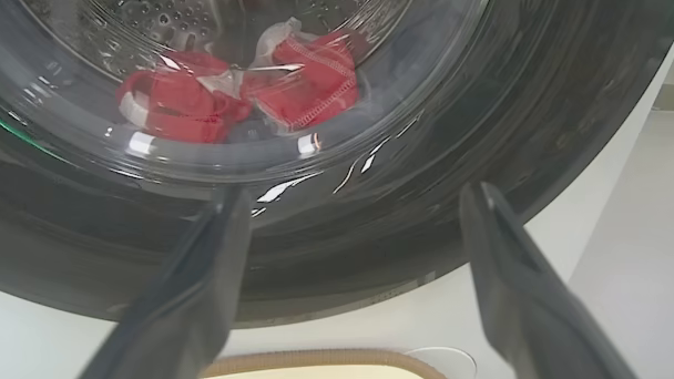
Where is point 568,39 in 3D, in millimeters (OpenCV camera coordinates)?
(121, -77, 270)

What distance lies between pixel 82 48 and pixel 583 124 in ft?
1.026

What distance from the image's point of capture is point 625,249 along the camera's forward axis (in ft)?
2.691

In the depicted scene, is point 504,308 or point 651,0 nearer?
point 504,308

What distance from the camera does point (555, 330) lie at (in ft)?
0.238

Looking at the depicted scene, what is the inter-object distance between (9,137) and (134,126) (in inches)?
2.78

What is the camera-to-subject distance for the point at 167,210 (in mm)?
341

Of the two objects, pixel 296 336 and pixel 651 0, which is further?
pixel 296 336

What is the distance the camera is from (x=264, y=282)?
348 millimetres

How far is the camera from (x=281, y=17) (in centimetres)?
36.7

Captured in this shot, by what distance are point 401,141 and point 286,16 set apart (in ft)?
0.407

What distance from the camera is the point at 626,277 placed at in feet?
2.535

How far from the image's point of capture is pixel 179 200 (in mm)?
344

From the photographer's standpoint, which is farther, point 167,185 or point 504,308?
point 167,185

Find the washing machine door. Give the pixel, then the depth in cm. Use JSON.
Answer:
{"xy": [598, 3], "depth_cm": 25.6}

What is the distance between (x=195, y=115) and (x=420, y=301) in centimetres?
22.8

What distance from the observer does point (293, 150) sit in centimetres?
35.8

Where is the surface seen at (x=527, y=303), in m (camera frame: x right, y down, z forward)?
(0.026, 0.016, 0.077)
